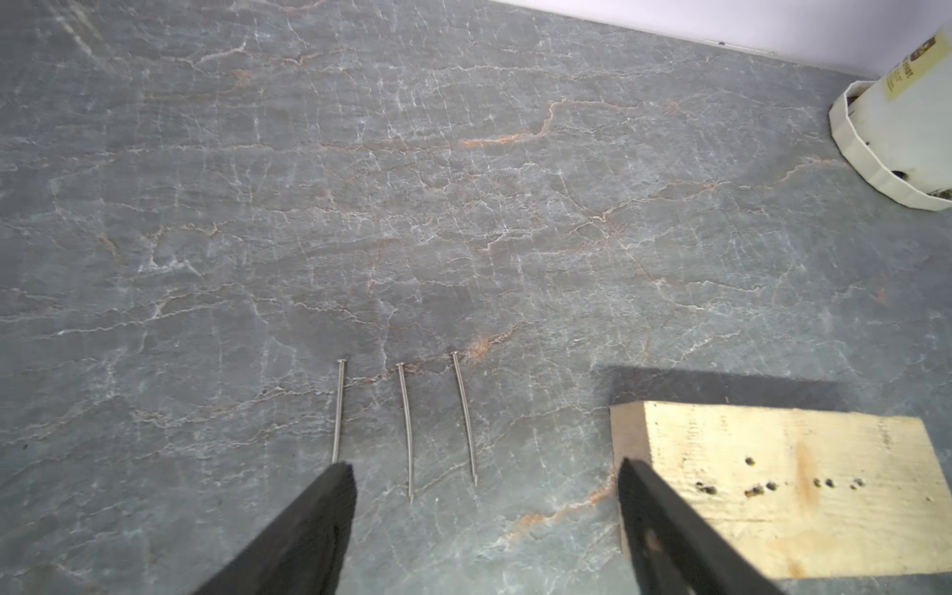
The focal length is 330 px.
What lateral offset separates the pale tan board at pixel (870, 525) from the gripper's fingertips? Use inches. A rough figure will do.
right: 9 inches
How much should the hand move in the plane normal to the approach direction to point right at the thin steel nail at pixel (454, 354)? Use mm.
left: 17 millimetres; down: 45 millimetres
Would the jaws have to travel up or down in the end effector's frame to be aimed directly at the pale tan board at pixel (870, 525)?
down
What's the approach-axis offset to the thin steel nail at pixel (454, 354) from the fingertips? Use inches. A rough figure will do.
5 inches
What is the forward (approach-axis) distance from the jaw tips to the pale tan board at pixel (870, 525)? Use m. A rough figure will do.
0.05 metres
